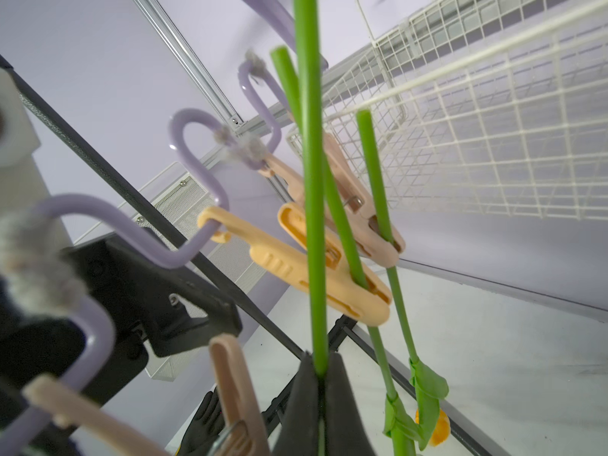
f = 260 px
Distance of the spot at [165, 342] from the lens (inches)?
It's 5.4 inches away.
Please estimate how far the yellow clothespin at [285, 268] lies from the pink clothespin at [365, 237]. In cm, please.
roughly 3.5 centimetres
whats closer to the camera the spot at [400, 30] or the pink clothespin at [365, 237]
The pink clothespin at [365, 237].
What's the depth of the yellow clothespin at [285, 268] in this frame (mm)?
I'd estimate 93 millimetres.
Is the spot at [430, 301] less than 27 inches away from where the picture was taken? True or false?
True.
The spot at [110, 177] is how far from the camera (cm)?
It's about 30.8 centimetres away.
